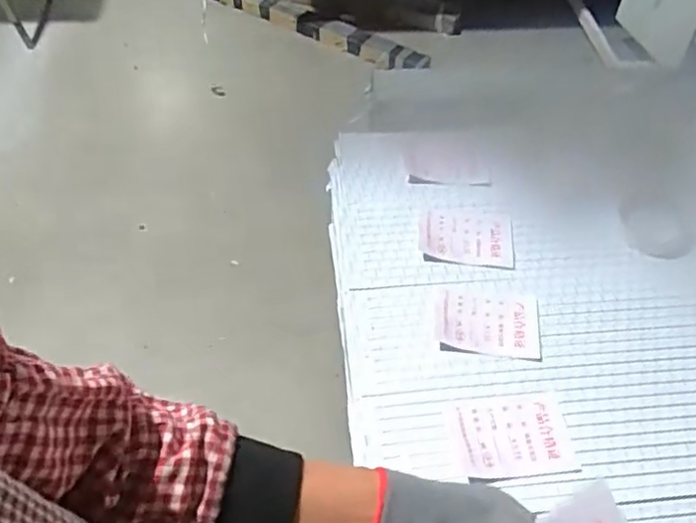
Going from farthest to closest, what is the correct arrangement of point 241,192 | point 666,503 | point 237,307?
point 241,192
point 237,307
point 666,503

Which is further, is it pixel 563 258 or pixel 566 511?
pixel 563 258

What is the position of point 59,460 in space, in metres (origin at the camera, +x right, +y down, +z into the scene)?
(-0.139, 0.096, 0.313)

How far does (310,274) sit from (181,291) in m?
0.368

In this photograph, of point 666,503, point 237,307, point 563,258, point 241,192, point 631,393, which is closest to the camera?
point 666,503

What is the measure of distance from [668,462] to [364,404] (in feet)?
0.898

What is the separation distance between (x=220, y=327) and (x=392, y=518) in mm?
1419

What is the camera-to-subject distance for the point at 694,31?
217.8cm

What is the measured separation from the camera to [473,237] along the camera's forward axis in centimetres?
69.0

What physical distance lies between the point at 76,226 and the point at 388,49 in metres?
1.294

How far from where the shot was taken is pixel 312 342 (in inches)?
69.22

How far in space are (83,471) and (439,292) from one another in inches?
15.68

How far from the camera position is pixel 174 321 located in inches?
69.14

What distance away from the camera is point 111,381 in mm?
350

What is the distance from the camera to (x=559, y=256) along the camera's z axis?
26.78 inches

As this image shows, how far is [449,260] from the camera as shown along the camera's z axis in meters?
0.674

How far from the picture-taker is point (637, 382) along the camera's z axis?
0.585 meters

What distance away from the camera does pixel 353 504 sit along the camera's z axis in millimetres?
393

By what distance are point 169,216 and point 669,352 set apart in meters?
1.588

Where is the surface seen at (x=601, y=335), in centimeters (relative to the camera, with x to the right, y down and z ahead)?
(25.5, 7.4, 61.7)

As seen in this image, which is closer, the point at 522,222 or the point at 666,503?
the point at 666,503

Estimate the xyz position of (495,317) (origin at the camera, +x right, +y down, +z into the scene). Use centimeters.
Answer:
(15.0, 5.7, 63.0)

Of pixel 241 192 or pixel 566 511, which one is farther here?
pixel 241 192
